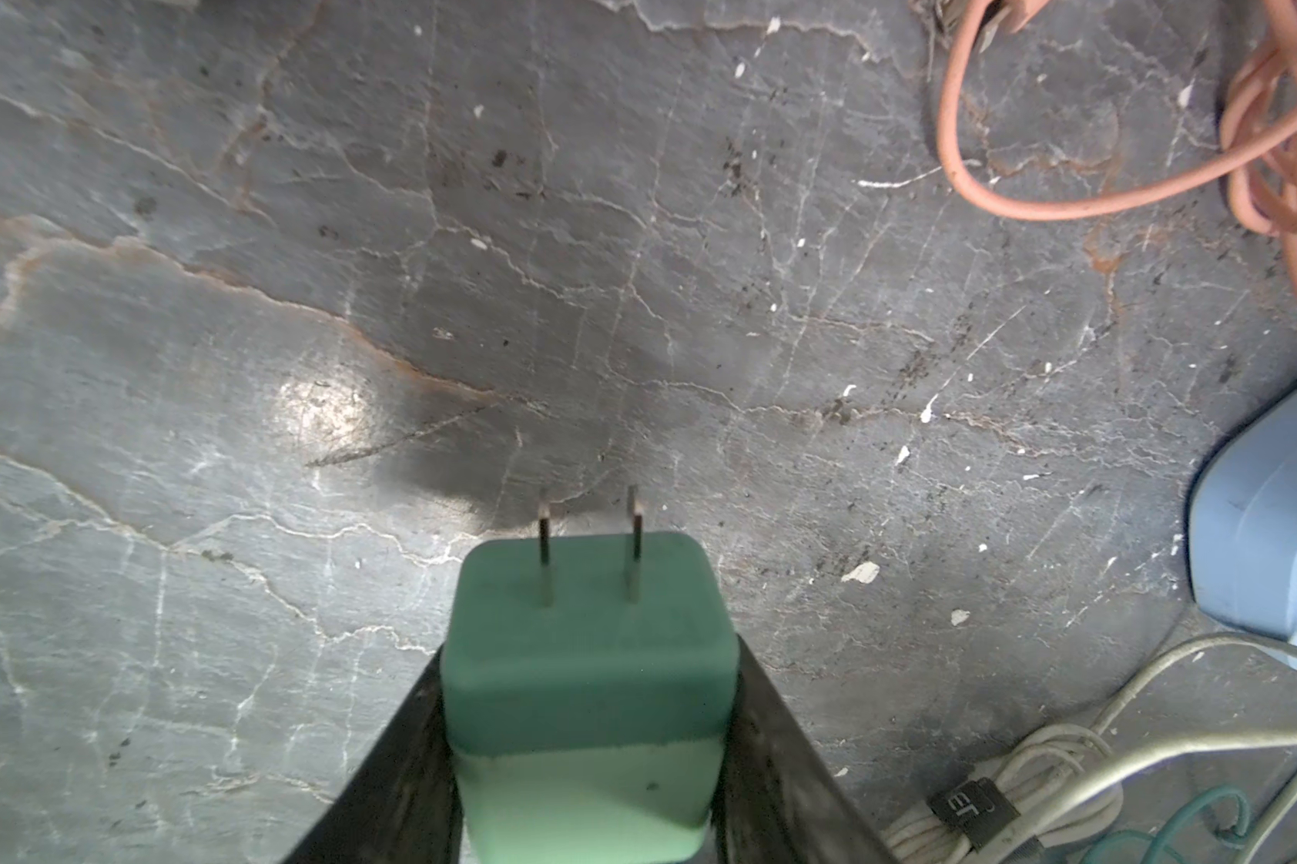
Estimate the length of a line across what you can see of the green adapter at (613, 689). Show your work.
Actual span ~ 4.0 cm
Edge pixels: (443, 689), (735, 689)
Span in the image = 735 - 443 = 292 px
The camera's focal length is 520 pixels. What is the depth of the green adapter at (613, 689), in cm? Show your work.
Depth = focal length * actual span / span in the image = 520 * 4.0 / 292 = 7.1 cm
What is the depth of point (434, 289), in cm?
10.5
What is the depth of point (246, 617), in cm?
11.9
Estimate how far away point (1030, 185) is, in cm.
12.8
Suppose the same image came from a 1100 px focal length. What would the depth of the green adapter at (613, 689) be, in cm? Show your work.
Depth = focal length * actual span / span in the image = 1100 * 4.0 / 292 = 15.1 cm
